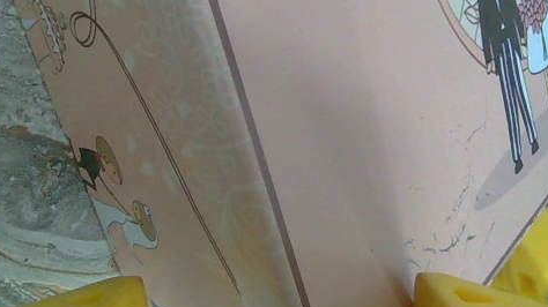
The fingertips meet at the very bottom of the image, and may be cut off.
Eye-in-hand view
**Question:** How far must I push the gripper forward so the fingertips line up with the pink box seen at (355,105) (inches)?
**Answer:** Something like 0.4 inches.

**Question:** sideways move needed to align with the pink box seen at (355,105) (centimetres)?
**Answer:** My estimate is 1.5 centimetres right.

